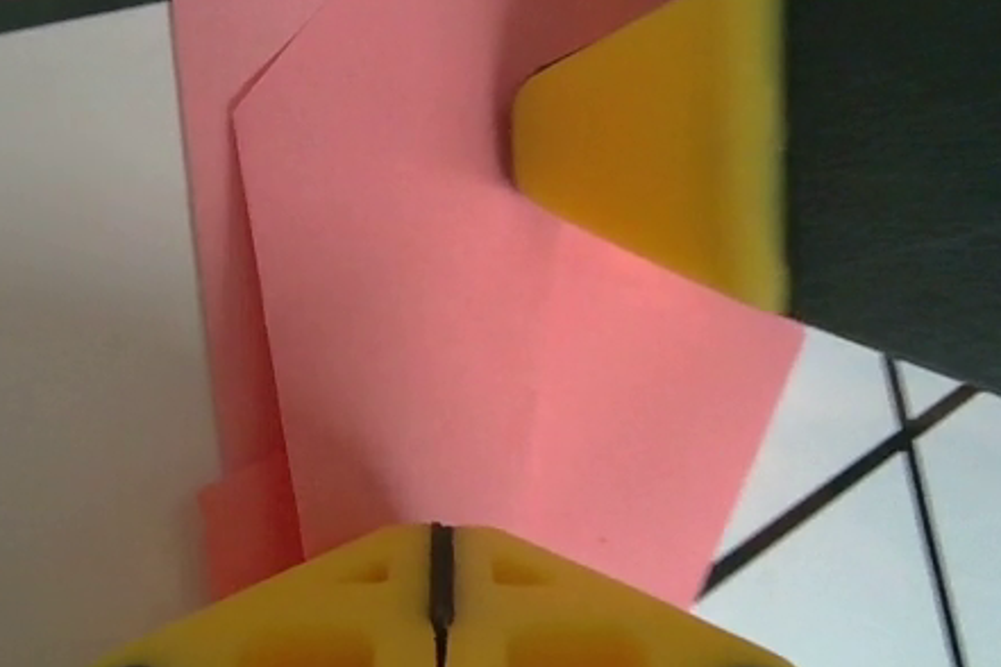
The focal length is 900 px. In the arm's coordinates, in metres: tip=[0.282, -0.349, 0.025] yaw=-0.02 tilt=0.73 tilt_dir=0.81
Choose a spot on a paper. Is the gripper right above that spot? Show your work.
Paper: at (434, 262)
Where the gripper would land: (372, 535)
Error right in the picture ~ 0.008 m
Error up in the picture ~ 0.033 m
Picture right, in the arm's axes = (cos(yaw), sin(yaw)) = (cos(-0.02), sin(-0.02)) = (1.000, -0.020)
Picture up, in the arm's axes = (-sin(yaw), cos(yaw)) = (0.020, 1.000)
Move = error right * picture right + error up * picture up = 0.008 * (1.000, -0.020) + 0.033 * (0.020, 1.000) = (0.009, 0.033) m
Goal = tip + move = (0.282, -0.349) + (0.009, 0.033) = (0.291, -0.316) m
Length of the move = sqrt(0.009**2 + 0.033**2) = 0.034 m
Lined up (within 0.02 m)? 0.034 >= 0.02, so no
